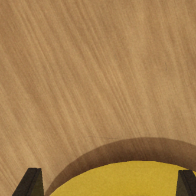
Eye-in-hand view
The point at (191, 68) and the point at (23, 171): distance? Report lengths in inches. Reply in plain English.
The real-world distance between the point at (191, 68) and the point at (23, 171) is approximately 8.0 in.
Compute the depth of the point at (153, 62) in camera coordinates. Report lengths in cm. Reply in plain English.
The point at (153, 62) is at a depth of 23.8 cm.
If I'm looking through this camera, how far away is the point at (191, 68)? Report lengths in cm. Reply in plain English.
The distance between the lens and the point at (191, 68) is 23.9 cm.
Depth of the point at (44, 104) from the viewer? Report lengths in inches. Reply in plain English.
Relative to the camera, the point at (44, 104) sits at a depth of 10.0 in.
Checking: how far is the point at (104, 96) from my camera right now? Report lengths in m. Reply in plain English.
Measured from the camera, the point at (104, 96) is 0.251 m away.
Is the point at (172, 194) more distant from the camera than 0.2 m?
Yes.
